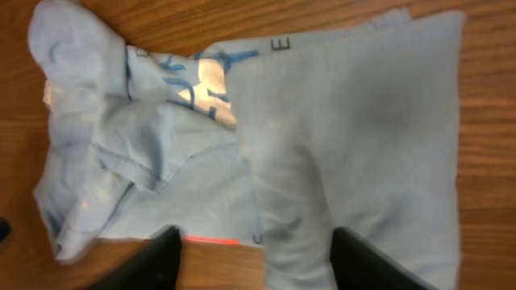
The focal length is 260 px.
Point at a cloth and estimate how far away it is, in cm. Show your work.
Pixel: (149, 170)
Edge pixels: (51, 141), (456, 152)
Span in pixels = √((456 − 51)² + (152 − 141)²) = 405 px
True span ≈ 36.3 cm
Distance from the camera = focal length × true span / span in pixels = 260 × 36.3 / 405 = 23.3 cm
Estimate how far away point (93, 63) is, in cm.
23.5
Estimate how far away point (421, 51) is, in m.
0.178
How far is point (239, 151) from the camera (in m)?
0.209
